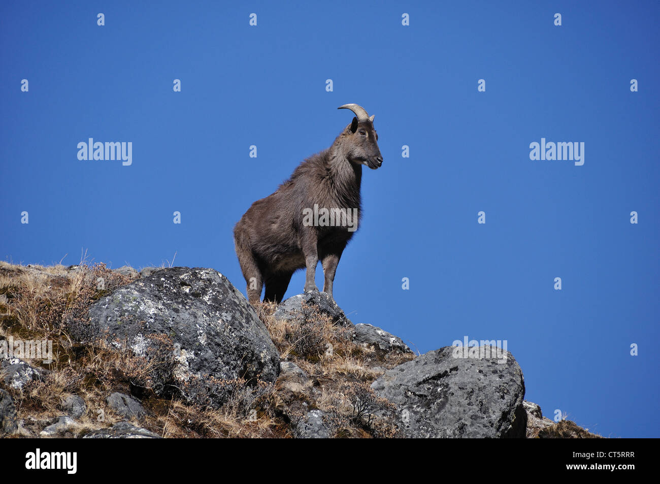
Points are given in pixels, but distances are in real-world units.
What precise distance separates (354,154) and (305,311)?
4199mm

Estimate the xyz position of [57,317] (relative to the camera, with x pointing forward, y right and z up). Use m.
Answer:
(6.49, -3.01, -0.83)

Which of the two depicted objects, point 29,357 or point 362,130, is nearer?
point 29,357

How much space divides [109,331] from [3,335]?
1075 mm

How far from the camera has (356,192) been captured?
1219 centimetres

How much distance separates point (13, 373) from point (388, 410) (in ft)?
12.8

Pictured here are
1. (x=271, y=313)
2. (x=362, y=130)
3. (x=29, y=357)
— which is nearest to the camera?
(x=29, y=357)

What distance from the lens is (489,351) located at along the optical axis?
282 inches

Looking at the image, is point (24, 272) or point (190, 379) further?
point (24, 272)

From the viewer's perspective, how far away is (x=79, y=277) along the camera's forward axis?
7.52 metres

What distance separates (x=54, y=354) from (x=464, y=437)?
4.34 metres

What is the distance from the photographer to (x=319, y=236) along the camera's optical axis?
38.9 feet

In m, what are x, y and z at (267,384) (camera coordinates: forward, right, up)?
(6.78, -0.72, -1.64)

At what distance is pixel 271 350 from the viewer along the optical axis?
23.8 ft

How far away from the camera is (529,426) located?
7.92m

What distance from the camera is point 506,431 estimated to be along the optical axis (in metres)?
6.39

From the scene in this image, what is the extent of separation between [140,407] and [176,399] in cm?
44

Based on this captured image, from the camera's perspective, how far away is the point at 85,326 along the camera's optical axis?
248 inches

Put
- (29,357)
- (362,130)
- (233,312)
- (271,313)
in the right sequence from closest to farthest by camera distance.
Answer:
(29,357) < (233,312) < (271,313) < (362,130)

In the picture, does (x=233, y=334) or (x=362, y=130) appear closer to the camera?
(x=233, y=334)

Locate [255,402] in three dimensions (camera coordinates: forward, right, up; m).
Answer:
(6.50, -0.83, -1.77)
